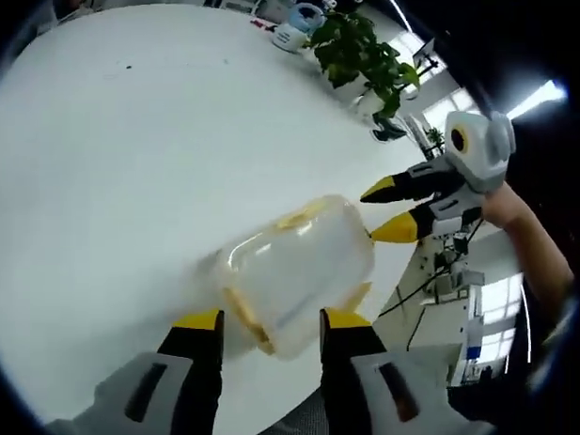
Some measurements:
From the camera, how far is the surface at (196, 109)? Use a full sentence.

The surface at (196, 109) has a depth from the camera of 236 mm.

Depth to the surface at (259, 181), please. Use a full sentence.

The z-distance from the camera to the surface at (259, 181) is 258 mm.

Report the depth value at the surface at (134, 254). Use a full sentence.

The distance from the camera to the surface at (134, 254) comes out to 144 mm.

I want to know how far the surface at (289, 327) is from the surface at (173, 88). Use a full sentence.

The actual distance between the surface at (289, 327) and the surface at (173, 88) is close to 375 mm.

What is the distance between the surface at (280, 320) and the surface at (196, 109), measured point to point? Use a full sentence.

The surface at (196, 109) lies at a distance from the surface at (280, 320) of about 303 mm.

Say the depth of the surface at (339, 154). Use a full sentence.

The estimated depth of the surface at (339, 154) from the camera is 401 mm.

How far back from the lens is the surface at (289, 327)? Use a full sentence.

The range from the camera to the surface at (289, 327) is 209 mm.

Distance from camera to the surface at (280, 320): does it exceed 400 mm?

No

